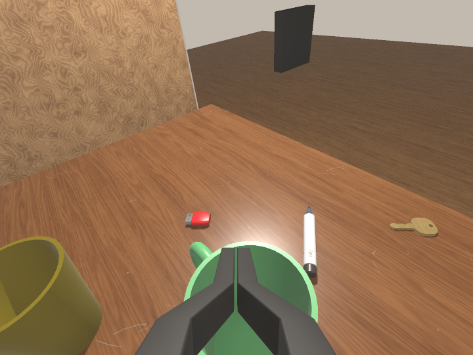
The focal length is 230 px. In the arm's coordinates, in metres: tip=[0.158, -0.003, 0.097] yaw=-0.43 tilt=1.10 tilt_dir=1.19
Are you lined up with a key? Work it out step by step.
Key: at (418, 227)
Spot straight below the gripper: (246, 325)
Gap right in the image ≈ 0.186 m
Gap up in the image ≈ 0.089 m
Image right, in the arm's axes = (cos(yaw), sin(yaw)) = (cos(-0.43), sin(-0.43)) = (0.909, -0.417)
Image up, in the arm's axes = (-sin(yaw), cos(yaw)) = (0.417, 0.909)
Move = gap right × image right + gap up × image up = 0.186 × (0.909, -0.417) + 0.089 × (0.417, 0.909) = (0.206, 0.003) m
Target = tip + move = (0.158, -0.003) + (0.206, 0.003) = (0.364, 0.000) m
Length of the move = √(0.206² + 0.003²) = 0.206 m
Lined up (within 0.02 m)? 0.206 ≥ 0.02, so no
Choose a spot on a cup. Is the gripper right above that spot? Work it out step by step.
Cup: at (56, 308)
Spot straight below the gripper: (246, 325)
Gap right in the image ≈ -0.123 m
Gap up in the image ≈ -0.007 m (measured parallel to the ground, though from here the point appears above the landing spot)
Image right, in the arm's axes = (cos(yaw), sin(yaw)) = (cos(-0.43), sin(-0.43)) = (0.909, -0.417)
Image up, in the arm's axes = (-sin(yaw), cos(yaw)) = (0.417, 0.909)
Move = gap right × image right + gap up × image up = -0.123 × (0.909, -0.417) + (-0.007) × (0.417, 0.909) = (-0.115, 0.045) m
Target = tip + move = (0.158, -0.003) + (-0.115, 0.045) = (0.043, 0.042) m
Length of the move = √((-0.115)² + 0.045²) = 0.123 m
Lined up (within 0.02 m)? 0.123 ≥ 0.02, so no
